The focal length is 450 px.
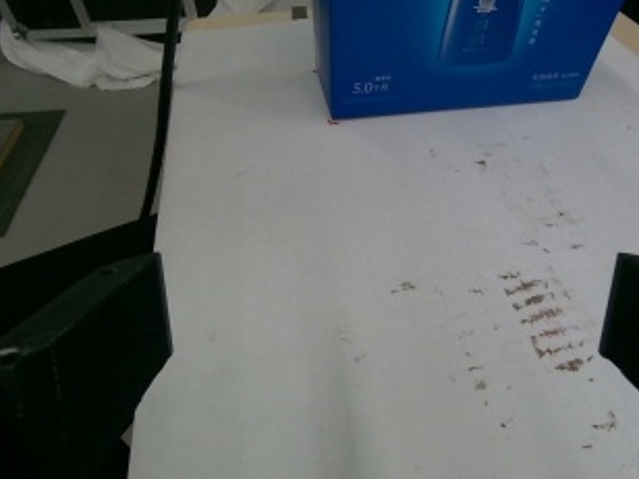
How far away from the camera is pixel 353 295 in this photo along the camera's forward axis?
285 mm

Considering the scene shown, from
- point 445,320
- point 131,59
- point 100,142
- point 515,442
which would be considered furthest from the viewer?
point 131,59

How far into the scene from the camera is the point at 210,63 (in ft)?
1.613

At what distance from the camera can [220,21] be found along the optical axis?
0.566 meters

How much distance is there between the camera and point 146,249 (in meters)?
0.514

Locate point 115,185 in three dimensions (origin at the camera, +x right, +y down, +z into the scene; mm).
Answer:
(-594, -157, 1347)

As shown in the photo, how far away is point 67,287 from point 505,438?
0.427 meters

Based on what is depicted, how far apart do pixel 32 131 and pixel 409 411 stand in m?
1.723

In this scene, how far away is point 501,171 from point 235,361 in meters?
0.252

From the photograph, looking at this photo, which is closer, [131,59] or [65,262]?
[65,262]

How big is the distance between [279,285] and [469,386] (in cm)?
13.0

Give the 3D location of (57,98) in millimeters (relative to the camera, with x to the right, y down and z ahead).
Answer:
(-954, -515, 1692)

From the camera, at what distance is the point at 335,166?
0.369 m

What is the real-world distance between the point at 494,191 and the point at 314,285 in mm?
162

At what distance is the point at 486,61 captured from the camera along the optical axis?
1.255ft

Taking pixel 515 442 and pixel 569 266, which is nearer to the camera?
pixel 515 442

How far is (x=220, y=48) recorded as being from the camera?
51.3 centimetres

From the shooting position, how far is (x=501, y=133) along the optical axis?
392mm

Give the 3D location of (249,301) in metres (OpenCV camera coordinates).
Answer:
(-0.043, 0.039, 0.286)

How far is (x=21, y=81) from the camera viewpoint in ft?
5.878

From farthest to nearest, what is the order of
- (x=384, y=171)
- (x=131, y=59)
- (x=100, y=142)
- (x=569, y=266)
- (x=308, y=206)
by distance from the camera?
1. (x=131, y=59)
2. (x=100, y=142)
3. (x=384, y=171)
4. (x=308, y=206)
5. (x=569, y=266)

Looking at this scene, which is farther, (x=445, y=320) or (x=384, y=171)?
(x=384, y=171)

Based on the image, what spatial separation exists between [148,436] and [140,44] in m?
1.832
